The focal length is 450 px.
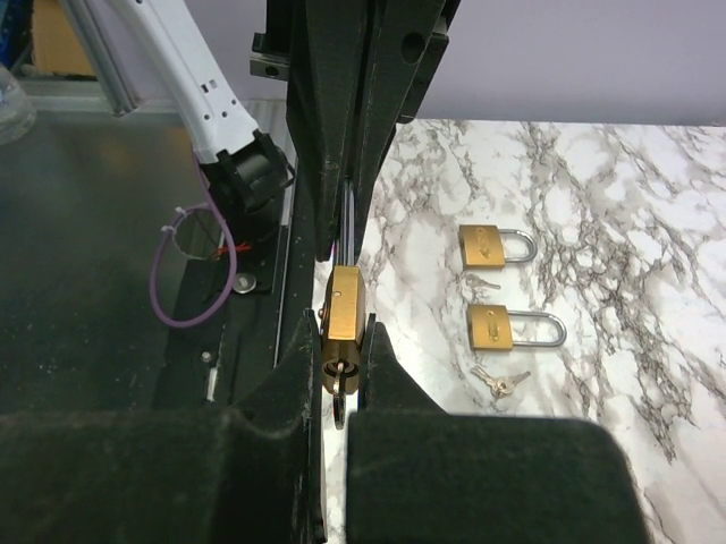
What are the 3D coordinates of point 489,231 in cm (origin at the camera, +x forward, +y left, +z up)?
(59.4, -16.5, 5.7)

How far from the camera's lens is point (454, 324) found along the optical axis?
53.3cm

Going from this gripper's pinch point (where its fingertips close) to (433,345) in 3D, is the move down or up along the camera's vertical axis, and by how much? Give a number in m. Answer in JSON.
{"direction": "down", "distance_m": 0.062}

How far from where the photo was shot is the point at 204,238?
59.2cm

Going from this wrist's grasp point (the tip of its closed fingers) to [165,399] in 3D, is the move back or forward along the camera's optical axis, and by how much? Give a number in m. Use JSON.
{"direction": "forward", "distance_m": 0.320}

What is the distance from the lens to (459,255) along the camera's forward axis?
591 millimetres

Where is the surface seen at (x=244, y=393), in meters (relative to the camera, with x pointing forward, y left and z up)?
(0.478, 0.131, -0.128)

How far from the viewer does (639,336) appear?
0.531 meters

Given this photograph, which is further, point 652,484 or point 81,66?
point 81,66

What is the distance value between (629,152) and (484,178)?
0.259 metres

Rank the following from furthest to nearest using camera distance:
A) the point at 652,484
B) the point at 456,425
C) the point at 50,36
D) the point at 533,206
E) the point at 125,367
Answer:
1. the point at 50,36
2. the point at 533,206
3. the point at 125,367
4. the point at 652,484
5. the point at 456,425

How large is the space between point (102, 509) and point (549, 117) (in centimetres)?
89.2

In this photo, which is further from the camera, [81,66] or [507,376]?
[81,66]

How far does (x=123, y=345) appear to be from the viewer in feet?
1.651

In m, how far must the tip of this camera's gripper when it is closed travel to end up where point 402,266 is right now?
0.433

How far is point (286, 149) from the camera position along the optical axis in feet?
2.294

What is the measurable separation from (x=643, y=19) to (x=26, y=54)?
2.063m

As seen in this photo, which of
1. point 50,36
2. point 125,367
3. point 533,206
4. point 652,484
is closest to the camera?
point 652,484

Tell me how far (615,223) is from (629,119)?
296 mm

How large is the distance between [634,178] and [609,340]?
1.004ft

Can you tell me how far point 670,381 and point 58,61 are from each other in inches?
77.37

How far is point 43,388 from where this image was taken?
1.547 ft

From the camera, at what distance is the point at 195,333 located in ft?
1.684

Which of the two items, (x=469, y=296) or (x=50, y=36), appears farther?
(x=50, y=36)

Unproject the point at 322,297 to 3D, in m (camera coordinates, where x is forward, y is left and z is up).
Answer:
(0.548, 0.053, -0.028)

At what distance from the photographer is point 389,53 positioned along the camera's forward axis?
14.8 cm

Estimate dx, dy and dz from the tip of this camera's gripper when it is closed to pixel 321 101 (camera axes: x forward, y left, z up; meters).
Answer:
(0.003, 0.009, 0.079)
